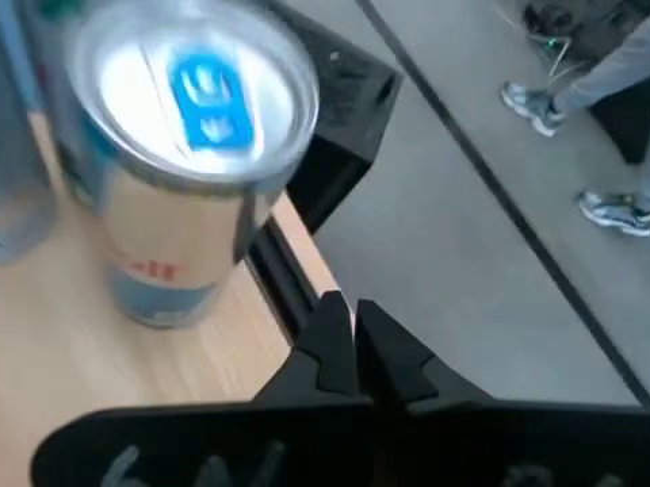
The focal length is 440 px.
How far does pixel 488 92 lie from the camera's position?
1862 mm

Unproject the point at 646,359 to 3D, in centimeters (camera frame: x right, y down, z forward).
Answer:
(109.5, 39.5, 150.6)

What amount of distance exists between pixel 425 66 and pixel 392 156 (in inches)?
20.92

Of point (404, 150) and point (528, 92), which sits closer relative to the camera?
point (404, 150)

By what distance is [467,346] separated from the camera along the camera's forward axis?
128.2 centimetres

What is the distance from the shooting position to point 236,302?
0.692 feet

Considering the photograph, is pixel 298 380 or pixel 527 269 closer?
pixel 298 380

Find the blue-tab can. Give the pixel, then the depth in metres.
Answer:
(190, 150), 0.088 metres

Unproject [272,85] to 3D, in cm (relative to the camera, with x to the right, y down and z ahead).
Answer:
(-1.2, -3.6, 10.0)

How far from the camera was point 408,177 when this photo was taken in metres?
1.495

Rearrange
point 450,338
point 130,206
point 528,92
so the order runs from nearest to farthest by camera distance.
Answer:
point 130,206 < point 450,338 < point 528,92

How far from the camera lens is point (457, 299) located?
4.415ft

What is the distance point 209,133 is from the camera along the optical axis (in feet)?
0.298

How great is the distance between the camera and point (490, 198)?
1599 mm

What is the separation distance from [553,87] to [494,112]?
1.522 ft

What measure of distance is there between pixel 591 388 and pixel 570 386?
8.1 centimetres

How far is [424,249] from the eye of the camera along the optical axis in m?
1.386

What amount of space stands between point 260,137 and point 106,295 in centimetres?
13.5
